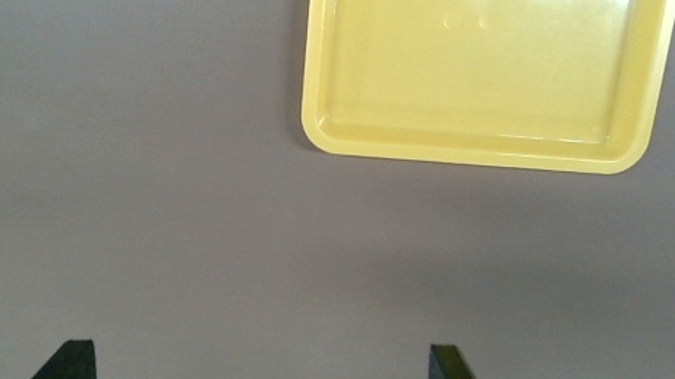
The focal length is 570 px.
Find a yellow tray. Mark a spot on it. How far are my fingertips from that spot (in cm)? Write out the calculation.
Where the fingertips would meet: pixel (268, 356), depth ≈ 16.4 cm
Yellow tray: pixel (492, 15), depth ≈ 53.8 cm
Forward = object depth - fingertip depth = 53.8 - 16.4 = 37.4 cm
Right of the fingertips ≈ 18.9 cm
Down from the fingertips ≈ -18.8 cm
Straight-line distance = √(forward² + right² + down²) = √(37.4² + 18.9² + (-18.8)²) = 45.9 cm
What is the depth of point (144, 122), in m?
0.56
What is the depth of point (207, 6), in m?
0.54
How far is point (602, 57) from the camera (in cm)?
54.7
